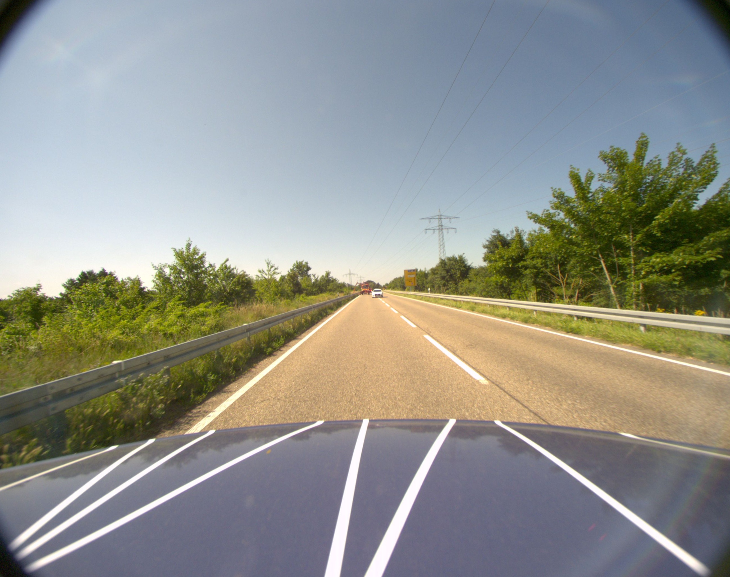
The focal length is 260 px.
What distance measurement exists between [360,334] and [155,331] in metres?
6.91

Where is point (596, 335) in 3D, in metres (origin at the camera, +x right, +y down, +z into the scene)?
(6.22, 1.20, 6.94)

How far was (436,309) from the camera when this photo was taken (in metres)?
17.9

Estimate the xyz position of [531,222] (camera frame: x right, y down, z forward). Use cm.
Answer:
(935, -390, 1452)

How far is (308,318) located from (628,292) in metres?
16.2

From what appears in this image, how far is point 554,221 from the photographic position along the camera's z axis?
46.2ft

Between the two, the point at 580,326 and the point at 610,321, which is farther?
the point at 580,326

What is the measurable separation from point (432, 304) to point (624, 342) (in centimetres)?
1674

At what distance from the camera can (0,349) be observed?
5417mm

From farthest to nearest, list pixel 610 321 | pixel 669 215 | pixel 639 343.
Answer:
pixel 669 215, pixel 610 321, pixel 639 343

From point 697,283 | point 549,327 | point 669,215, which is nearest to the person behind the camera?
point 549,327

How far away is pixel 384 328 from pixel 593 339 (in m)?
6.64

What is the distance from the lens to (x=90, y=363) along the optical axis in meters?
6.07

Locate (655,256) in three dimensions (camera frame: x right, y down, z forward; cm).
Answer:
(1314, -159, 1166)

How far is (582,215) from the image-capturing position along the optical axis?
13364 millimetres

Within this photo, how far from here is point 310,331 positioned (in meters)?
10.2

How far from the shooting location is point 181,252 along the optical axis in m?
14.5

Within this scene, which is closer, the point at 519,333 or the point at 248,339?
the point at 248,339

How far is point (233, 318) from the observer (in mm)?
13286

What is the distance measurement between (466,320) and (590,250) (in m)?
7.95

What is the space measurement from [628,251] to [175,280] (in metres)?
24.4

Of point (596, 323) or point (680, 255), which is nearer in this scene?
point (596, 323)

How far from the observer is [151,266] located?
13.7m
